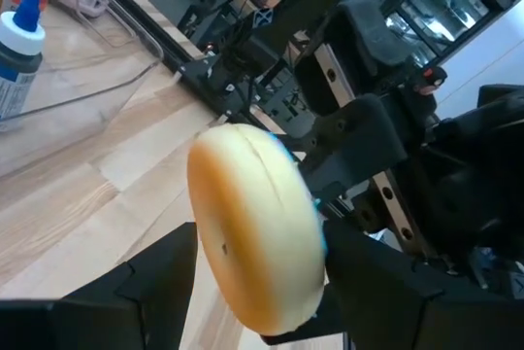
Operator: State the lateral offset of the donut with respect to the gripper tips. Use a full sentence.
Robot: Lining my fingers up with the donut takes a sideways move of 0.004 m left.
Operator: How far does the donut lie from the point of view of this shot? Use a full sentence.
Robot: The camera sees the donut at a depth of 0.085 m.
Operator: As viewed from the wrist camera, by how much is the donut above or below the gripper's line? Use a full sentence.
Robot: In the eye-in-hand camera, the up/down gap between the gripper's aim and the donut is 0.017 m up.
